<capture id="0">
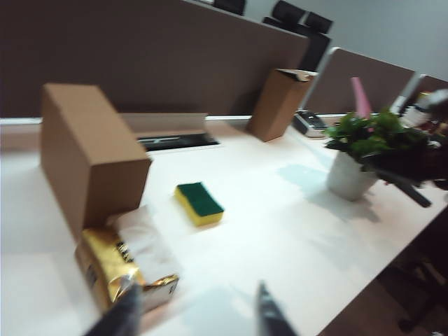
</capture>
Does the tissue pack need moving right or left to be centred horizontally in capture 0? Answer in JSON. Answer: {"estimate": "right"}
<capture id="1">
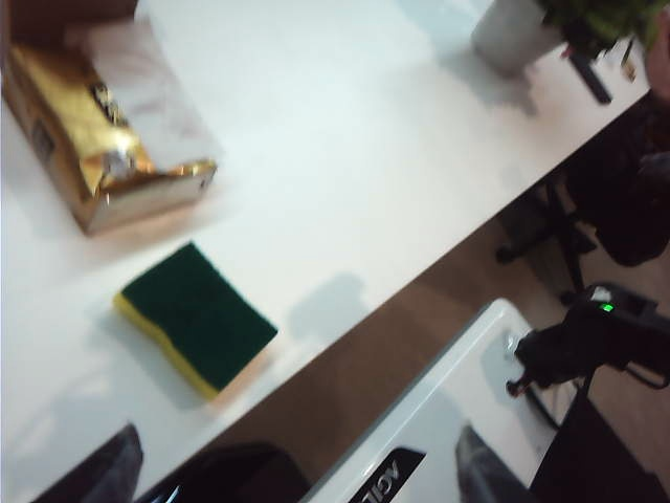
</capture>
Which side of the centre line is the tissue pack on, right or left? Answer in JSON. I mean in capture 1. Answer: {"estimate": "left"}
